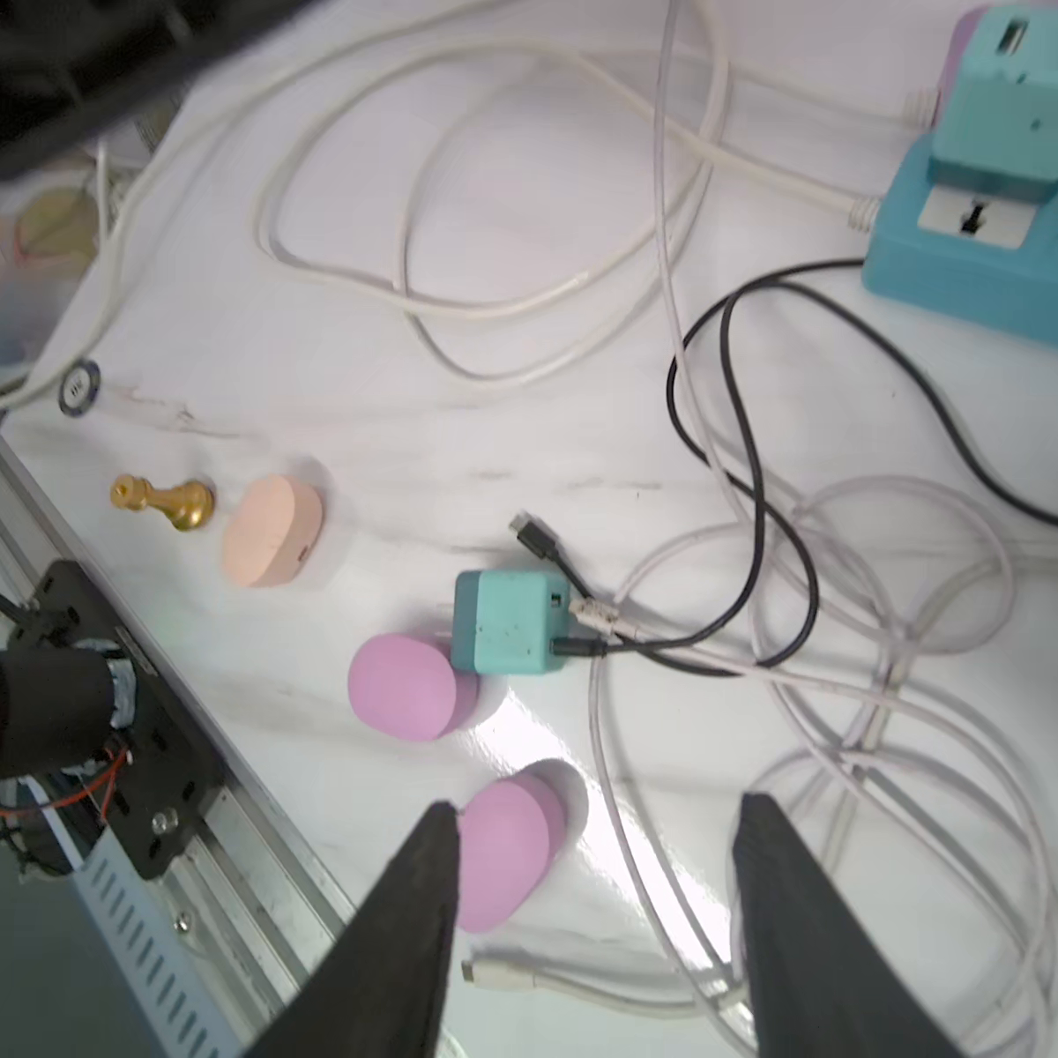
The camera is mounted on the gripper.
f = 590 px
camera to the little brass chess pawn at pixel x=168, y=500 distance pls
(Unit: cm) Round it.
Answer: ~34 centimeters
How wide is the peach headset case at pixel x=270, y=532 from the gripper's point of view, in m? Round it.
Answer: ~0.04 meters
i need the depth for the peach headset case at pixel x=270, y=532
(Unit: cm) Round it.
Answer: ~31 centimeters
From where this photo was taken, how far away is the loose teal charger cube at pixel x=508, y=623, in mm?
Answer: ~251 millimeters
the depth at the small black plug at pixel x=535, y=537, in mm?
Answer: ~275 millimeters
